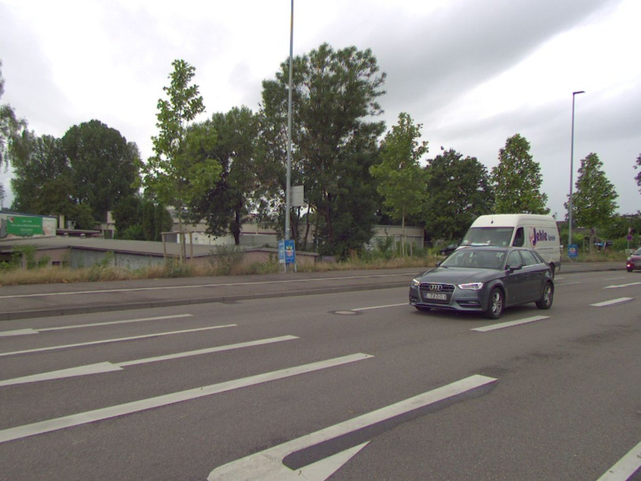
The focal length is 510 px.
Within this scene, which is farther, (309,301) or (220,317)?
(309,301)

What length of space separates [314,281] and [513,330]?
8.73 m

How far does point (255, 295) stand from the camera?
13.3 meters

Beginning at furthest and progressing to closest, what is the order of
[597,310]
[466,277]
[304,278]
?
[304,278]
[597,310]
[466,277]

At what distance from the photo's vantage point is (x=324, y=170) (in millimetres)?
40932

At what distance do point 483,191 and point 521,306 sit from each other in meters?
73.0

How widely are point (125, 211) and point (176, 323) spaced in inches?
2742

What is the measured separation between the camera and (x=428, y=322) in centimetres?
970

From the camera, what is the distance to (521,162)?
118 ft

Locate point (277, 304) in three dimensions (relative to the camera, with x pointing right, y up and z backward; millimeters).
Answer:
(-1013, -1437, -11898)

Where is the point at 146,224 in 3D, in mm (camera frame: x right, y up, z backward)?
(-22337, 1940, -63583)

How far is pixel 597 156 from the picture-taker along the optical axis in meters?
45.2

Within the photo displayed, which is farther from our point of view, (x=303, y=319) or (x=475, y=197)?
(x=475, y=197)

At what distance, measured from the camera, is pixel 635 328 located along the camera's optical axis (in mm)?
9731

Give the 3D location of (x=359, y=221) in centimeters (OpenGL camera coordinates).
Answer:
(297, 148, -4154)

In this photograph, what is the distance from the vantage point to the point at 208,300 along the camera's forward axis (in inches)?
481

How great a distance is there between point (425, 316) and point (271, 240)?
159ft

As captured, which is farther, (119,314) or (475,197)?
(475,197)

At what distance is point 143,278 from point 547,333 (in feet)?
36.8

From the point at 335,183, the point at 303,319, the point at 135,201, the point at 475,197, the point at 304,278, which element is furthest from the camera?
the point at 475,197

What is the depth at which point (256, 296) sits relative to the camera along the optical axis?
43.6 feet

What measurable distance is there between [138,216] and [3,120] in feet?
123

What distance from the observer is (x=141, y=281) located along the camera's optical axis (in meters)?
14.6
